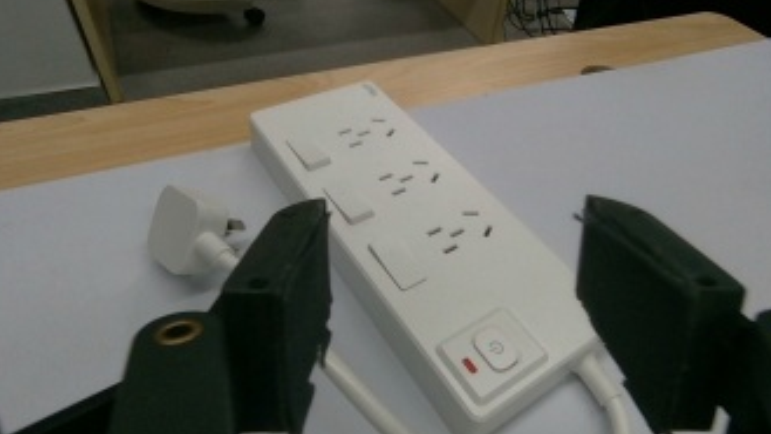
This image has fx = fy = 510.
Q: Is it wrong to say the power strip isn't to the right of the white plug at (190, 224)?
A: Yes
Q: In a photo editor, should I drag the power strip right or left to bring it horizontally closer to the white plug?
A: Left
Q: Standing equally far from each, which of the white plug or the power strip would call for the shorter focal length to fill the shot?
A: The power strip
Q: Suppose the power strip and the white plug traded containers that were each made to measure. Which would end up with spare room, the power strip or the white plug?
A: The white plug
